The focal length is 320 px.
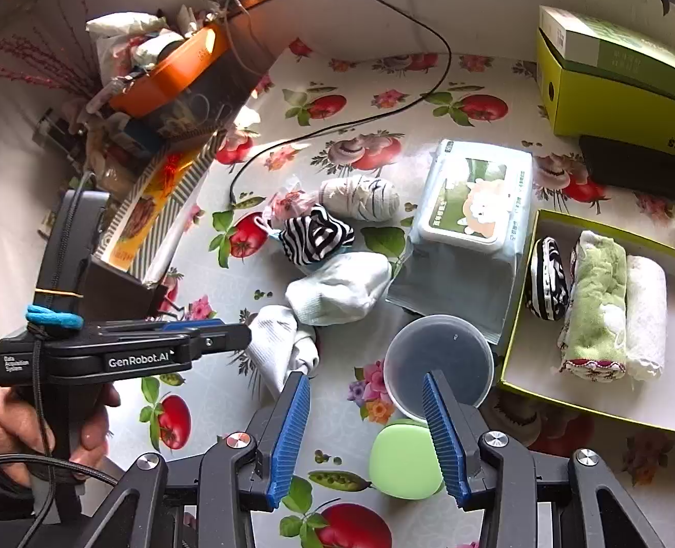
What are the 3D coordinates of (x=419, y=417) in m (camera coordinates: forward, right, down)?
(0.173, 0.049, 0.087)

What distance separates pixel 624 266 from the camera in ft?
0.58

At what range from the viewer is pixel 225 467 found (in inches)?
2.56

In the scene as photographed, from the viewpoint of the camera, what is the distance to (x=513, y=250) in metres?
0.19

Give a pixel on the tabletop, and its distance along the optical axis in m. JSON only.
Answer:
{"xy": [242, 277], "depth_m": 0.366}

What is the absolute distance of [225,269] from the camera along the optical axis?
38.5cm

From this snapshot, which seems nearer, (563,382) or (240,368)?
(563,382)

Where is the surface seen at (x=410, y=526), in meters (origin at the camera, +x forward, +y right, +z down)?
(0.185, 0.053, 0.198)

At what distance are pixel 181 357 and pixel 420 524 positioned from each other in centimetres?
21.2

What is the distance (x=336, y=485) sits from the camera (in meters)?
0.22

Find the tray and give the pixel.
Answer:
(622, 413)

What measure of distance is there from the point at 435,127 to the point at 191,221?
375 mm

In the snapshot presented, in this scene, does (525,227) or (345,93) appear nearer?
(525,227)

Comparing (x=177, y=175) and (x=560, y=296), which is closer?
(x=560, y=296)

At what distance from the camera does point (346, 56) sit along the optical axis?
50.4cm

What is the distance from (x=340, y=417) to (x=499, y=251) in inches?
7.25

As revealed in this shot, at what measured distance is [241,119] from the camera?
0.47 metres

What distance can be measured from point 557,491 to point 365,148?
1.314ft

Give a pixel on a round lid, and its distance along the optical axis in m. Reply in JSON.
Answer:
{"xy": [437, 360], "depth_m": 0.185}

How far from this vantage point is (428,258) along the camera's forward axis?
0.738 ft
